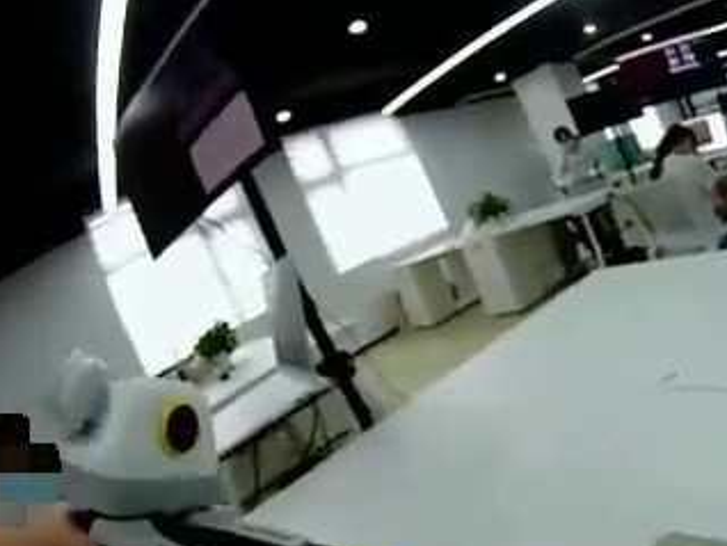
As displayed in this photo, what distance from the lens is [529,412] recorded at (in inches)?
24.39

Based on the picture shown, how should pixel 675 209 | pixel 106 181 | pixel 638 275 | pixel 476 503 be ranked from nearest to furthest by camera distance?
1. pixel 476 503
2. pixel 638 275
3. pixel 675 209
4. pixel 106 181

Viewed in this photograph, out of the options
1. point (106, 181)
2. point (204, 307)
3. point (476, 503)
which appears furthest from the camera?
point (204, 307)

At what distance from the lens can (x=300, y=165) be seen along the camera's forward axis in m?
5.44

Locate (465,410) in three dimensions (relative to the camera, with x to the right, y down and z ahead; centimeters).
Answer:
(16.1, 21.8, 73.8)

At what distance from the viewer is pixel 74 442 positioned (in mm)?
188

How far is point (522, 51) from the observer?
5231mm

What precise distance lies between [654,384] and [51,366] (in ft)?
16.60

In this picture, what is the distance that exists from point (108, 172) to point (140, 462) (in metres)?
4.47

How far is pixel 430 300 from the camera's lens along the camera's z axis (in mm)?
4929

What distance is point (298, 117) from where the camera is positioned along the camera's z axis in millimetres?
5411

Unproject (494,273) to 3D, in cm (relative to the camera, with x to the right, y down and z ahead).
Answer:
(108.9, -1.4, 394.8)

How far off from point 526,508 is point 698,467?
0.18m

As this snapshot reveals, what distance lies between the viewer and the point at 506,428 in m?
0.61

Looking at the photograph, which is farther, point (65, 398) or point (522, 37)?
point (522, 37)

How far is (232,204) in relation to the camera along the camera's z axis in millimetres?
4903

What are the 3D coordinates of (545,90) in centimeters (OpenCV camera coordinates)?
(210.5, -235.9, 542.0)

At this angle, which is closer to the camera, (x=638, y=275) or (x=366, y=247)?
(x=638, y=275)

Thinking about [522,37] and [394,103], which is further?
[394,103]

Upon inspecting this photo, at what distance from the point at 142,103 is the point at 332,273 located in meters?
4.30

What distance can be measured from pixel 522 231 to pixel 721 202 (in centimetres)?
226.7

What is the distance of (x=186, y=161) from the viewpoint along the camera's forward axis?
0.94m

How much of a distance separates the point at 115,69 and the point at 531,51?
465.7 cm
